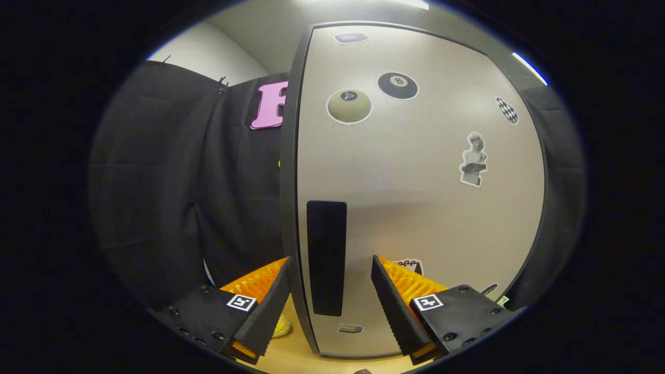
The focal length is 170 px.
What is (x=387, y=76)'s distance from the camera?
0.136 meters

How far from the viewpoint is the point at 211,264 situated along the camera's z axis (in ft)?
1.938

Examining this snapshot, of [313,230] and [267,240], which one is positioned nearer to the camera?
[313,230]

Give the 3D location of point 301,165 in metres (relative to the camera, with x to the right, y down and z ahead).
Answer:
(-0.031, -0.028, 0.159)

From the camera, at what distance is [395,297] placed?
2.93 inches

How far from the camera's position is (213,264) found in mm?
593

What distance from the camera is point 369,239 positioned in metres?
0.150

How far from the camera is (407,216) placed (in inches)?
5.60

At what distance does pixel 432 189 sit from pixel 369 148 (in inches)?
2.94

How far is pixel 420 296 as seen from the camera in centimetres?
7.0

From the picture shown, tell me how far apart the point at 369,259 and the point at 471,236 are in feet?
0.391

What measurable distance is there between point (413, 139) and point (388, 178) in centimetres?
4.9

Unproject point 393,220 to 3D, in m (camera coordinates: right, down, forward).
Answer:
(0.055, 0.031, 0.145)

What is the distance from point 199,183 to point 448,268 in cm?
91.7

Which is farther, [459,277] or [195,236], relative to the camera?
[195,236]

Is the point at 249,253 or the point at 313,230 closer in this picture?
the point at 313,230

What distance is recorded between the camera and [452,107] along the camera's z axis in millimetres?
125

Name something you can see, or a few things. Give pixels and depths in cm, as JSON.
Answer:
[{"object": "small bust", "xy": [472, 167], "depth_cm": 12.5}, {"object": "dark upright handle", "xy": [326, 257], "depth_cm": 15.7}, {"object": "cabinet door", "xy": [416, 181], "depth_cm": 13.9}]
